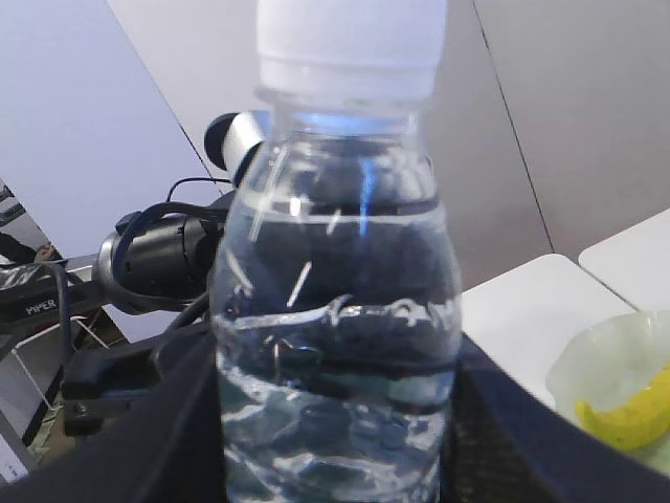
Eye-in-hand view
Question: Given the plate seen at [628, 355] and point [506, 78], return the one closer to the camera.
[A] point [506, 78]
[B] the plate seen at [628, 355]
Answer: [B] the plate seen at [628, 355]

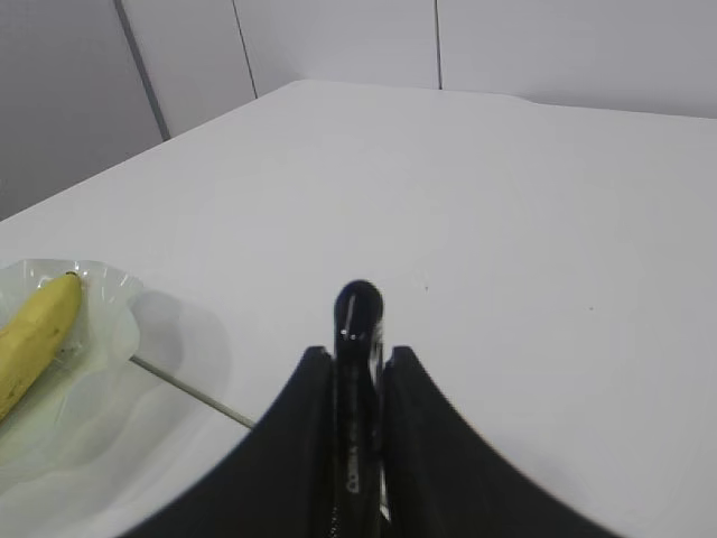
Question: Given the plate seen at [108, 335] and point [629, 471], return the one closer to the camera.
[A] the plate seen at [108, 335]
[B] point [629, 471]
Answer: [B] point [629, 471]

